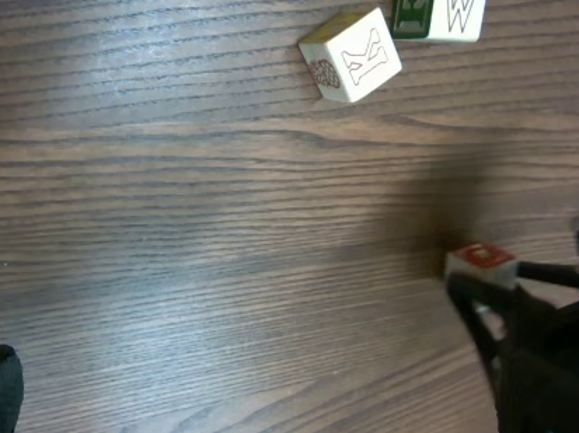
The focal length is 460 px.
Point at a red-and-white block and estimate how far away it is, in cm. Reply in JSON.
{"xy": [480, 259], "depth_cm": 27.8}
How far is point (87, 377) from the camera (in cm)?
23.1
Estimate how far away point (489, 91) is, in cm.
26.7
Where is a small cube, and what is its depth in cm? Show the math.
Pixel: (349, 51)
Edge pixels: (313, 74), (390, 38)
Span in pixels = √((390 − 313)² + (74 − 38)²) = 85 px
Physical span ≈ 3.7 cm
Depth = focal length × physical span ÷ span in pixels = 460 × 3.7 ÷ 85 = 20.0 cm
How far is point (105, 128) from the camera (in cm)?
19.7
